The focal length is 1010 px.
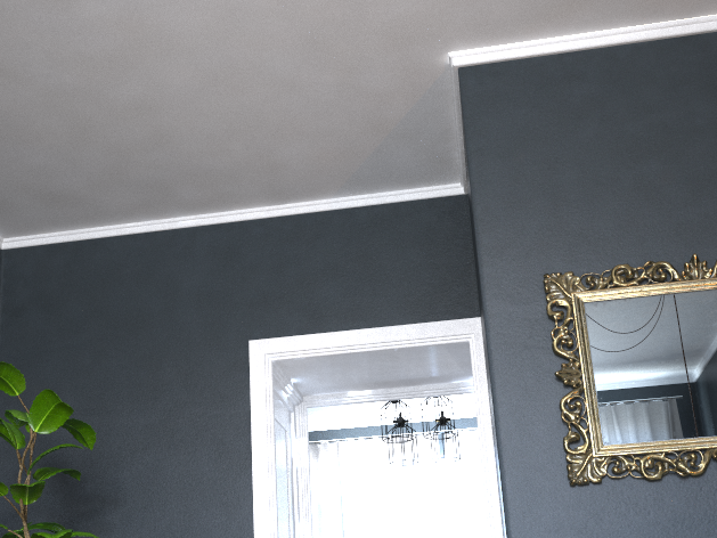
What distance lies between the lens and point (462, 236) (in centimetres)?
506

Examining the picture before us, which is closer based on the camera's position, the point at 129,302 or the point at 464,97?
the point at 464,97

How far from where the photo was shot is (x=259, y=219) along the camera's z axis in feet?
17.2

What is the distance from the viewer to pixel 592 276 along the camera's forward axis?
367 centimetres

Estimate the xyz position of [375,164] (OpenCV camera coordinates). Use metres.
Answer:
(0.08, -0.50, 4.90)

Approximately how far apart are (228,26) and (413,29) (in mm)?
699

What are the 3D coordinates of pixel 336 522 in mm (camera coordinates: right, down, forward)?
(-197, 2330, 9151)

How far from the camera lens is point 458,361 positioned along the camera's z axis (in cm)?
535

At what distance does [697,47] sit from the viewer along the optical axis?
3.98 metres

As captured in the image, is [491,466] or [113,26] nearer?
[113,26]

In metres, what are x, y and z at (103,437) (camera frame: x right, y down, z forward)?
(-1.27, 0.83, 4.92)

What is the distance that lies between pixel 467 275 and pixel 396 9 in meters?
1.58

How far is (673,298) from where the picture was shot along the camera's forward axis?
3.61 metres

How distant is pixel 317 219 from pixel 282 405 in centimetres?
106

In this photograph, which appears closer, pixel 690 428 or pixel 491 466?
pixel 690 428

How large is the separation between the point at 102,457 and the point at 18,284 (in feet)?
3.57

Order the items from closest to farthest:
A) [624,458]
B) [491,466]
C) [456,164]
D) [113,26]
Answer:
[624,458] < [113,26] < [491,466] < [456,164]

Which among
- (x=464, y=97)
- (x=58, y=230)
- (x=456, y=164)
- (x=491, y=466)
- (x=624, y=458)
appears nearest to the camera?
(x=624, y=458)

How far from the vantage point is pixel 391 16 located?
3849 millimetres

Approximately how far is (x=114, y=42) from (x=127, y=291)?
65.8 inches

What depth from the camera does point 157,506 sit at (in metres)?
4.76

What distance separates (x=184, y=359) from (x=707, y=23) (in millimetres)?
2795

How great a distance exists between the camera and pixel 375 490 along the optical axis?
362 inches
